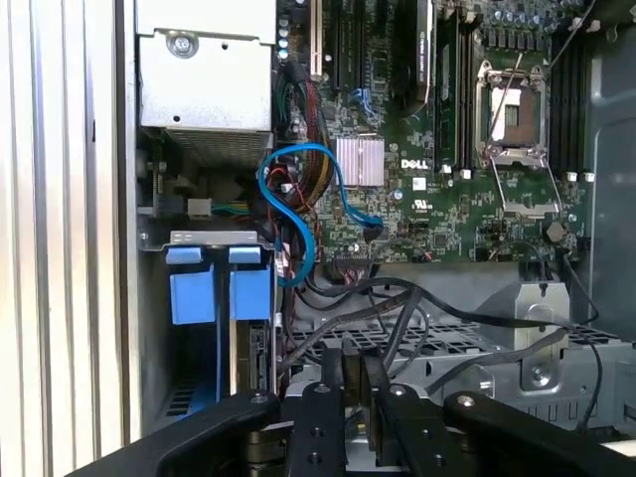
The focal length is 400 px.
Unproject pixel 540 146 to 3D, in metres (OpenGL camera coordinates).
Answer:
(0.222, 0.097, -0.388)

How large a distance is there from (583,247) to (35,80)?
1.759 ft

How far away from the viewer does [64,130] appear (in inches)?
12.88

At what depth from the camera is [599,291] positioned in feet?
1.306

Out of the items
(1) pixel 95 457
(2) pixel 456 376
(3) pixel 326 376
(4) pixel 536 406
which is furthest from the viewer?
(1) pixel 95 457

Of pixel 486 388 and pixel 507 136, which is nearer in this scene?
pixel 486 388

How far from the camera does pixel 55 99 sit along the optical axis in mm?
325

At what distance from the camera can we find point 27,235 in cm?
32.4

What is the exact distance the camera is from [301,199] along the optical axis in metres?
0.287

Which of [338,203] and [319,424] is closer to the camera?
[319,424]

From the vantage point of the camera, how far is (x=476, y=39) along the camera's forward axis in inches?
14.53

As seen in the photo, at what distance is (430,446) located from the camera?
0.275 ft

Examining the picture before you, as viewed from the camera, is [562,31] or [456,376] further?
[562,31]

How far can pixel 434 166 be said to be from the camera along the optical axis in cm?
36.9

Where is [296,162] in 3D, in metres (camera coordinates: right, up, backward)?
(-0.017, 0.065, -0.317)

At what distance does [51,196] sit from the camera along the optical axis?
0.327 metres

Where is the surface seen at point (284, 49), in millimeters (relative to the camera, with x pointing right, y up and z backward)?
(-27, 164, -330)

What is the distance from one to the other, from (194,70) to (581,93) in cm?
39.1

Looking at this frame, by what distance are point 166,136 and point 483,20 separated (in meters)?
0.308

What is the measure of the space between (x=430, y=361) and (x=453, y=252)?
0.127 m

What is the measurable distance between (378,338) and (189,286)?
0.637 ft

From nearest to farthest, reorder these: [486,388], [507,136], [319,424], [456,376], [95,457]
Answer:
[319,424] < [486,388] < [456,376] < [95,457] < [507,136]

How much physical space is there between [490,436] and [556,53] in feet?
1.381
